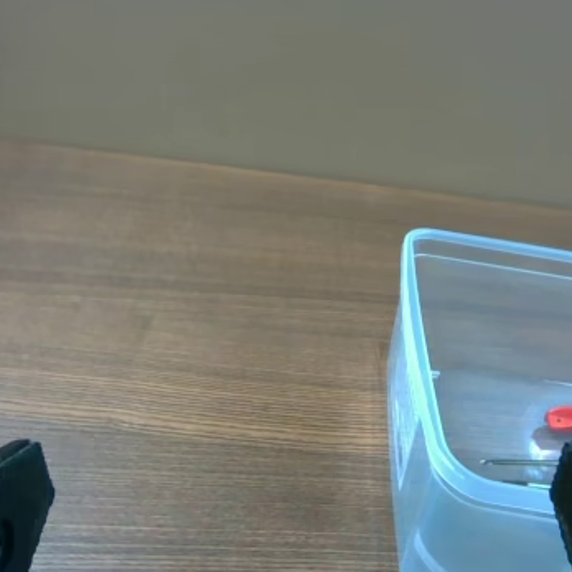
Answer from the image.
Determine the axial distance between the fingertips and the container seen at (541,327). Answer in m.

Approx. 0.227 meters.

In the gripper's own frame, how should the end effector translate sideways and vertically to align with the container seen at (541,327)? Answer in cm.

Right: 15.3 centimeters; down: 11.0 centimeters.

